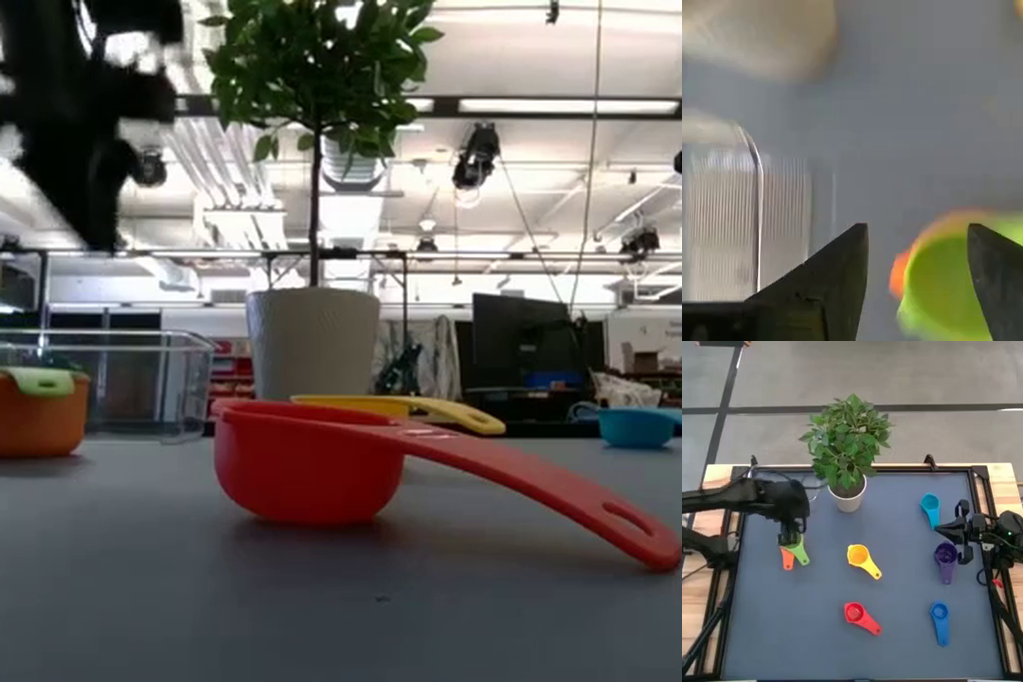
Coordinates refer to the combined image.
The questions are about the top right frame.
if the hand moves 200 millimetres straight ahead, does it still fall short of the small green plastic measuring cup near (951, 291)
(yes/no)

no

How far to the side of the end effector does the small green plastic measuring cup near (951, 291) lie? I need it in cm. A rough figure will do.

right 3

